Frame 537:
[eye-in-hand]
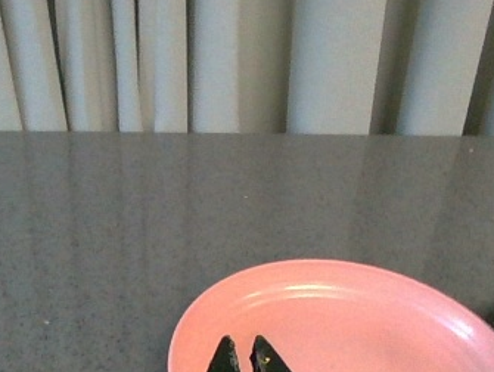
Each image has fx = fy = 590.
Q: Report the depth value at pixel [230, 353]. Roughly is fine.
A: ~0.09 meters.
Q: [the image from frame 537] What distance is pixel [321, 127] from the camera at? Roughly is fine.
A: ~0.70 meters.
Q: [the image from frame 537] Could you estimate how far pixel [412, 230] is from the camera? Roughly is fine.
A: ~0.52 meters.
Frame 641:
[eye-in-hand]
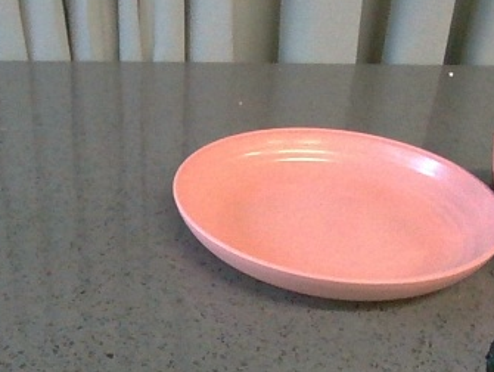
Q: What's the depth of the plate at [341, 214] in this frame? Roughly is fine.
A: ~0.38 meters.
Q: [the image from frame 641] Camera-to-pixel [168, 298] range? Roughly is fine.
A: ~0.30 meters.
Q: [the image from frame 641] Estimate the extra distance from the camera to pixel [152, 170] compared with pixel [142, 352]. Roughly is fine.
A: ~0.18 meters.
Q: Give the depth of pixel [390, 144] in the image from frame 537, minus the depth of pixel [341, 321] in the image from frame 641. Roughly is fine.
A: 0.40 meters.
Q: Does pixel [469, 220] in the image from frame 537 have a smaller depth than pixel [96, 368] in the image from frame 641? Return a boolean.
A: False
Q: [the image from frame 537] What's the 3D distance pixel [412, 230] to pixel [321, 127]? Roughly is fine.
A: ~0.21 meters.
